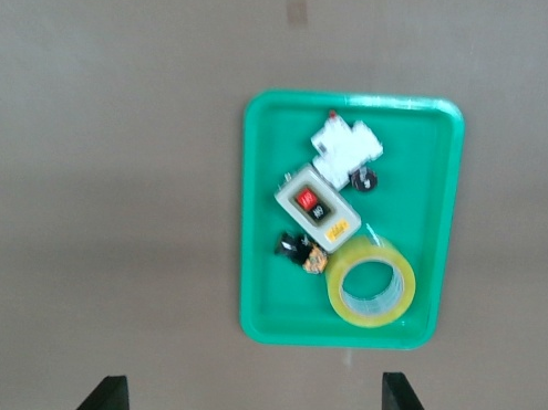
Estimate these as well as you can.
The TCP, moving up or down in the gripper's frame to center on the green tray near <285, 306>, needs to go 9.6 cm down.
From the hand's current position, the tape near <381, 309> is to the right.
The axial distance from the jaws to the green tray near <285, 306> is 42.8 cm.
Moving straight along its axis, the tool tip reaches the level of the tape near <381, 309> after 39.0 cm.
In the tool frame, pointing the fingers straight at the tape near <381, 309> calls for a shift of 13.6 cm right and 9.0 cm down.
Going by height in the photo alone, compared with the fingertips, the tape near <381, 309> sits higher.
